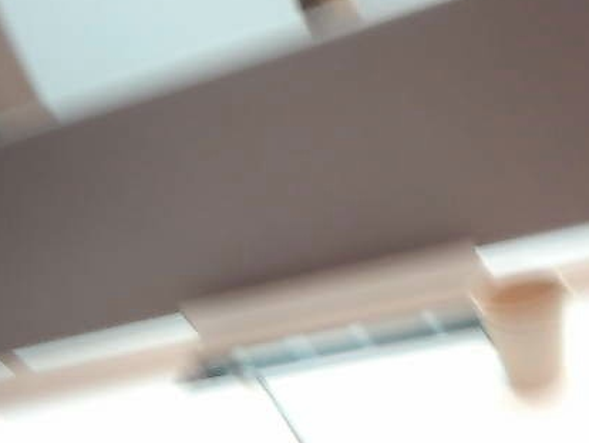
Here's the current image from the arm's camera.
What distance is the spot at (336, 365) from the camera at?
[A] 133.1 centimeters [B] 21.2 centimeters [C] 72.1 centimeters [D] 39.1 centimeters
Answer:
C
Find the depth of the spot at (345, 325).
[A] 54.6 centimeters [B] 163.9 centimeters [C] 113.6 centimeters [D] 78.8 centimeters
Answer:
D
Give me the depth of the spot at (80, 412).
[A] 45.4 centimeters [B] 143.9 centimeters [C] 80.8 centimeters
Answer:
C
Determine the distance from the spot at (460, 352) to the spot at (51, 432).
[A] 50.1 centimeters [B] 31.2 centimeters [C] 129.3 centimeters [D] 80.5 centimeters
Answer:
A
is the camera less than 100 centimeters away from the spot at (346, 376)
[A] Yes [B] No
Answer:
A
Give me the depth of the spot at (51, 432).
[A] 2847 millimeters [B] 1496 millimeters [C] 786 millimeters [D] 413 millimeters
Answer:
C
